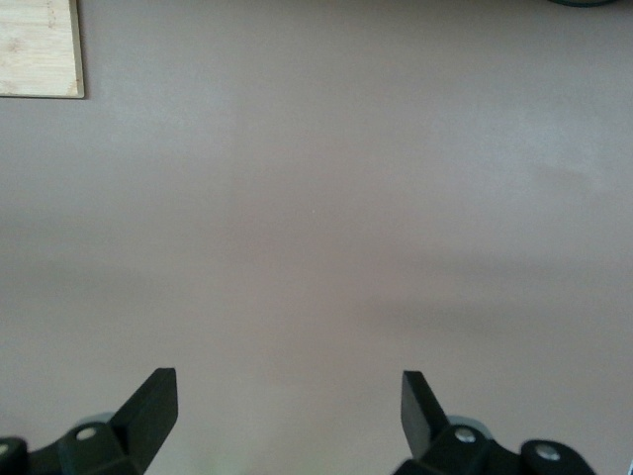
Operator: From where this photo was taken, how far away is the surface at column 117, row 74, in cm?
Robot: 55.1 cm
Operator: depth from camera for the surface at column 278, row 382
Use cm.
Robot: 65.3 cm
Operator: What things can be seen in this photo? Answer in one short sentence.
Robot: A pale wooden piece, part of a dark curved object, two gripper fingers and a plain greyish surface are in view.
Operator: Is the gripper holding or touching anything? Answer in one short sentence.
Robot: No, the gripper is open and has nothing between its fingers.
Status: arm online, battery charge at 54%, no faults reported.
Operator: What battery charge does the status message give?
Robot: 54%
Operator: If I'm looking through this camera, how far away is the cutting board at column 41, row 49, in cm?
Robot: 53.5 cm
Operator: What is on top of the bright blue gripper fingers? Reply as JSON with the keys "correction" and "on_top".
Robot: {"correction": "The gripper fingers are black, not bright blue.", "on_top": "round silver-coloured screws or bolts"}
